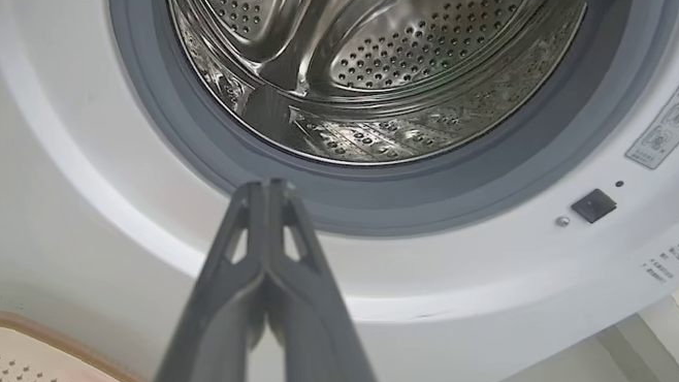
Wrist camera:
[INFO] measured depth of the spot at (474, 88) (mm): 747
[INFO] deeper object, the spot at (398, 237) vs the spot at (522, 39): spot at (522, 39)
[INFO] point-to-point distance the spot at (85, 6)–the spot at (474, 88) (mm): 564
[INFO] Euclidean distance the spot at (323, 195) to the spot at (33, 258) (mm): 267
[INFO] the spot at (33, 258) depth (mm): 428
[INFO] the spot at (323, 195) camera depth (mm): 411
